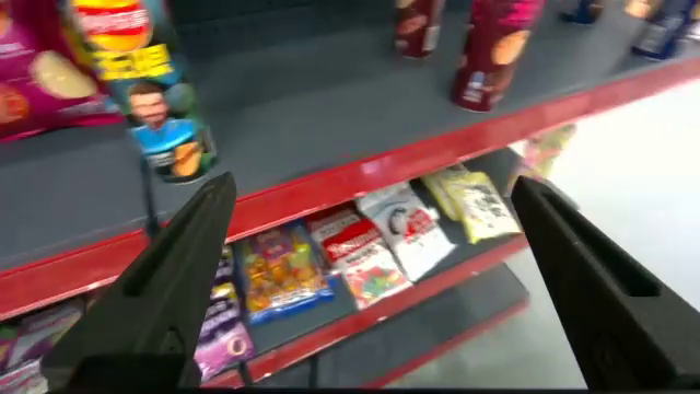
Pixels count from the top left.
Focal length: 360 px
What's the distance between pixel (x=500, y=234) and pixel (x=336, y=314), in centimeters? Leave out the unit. 42.6
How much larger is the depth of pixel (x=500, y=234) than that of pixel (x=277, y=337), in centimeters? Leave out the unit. 17.3
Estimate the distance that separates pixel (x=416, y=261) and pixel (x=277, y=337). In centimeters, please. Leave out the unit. 32.1
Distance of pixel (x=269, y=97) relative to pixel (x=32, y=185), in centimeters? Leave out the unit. 26.4
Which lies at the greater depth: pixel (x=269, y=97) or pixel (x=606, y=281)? pixel (x=269, y=97)
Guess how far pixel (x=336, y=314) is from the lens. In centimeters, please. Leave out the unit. 69.1
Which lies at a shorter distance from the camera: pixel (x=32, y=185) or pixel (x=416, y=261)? pixel (x=32, y=185)
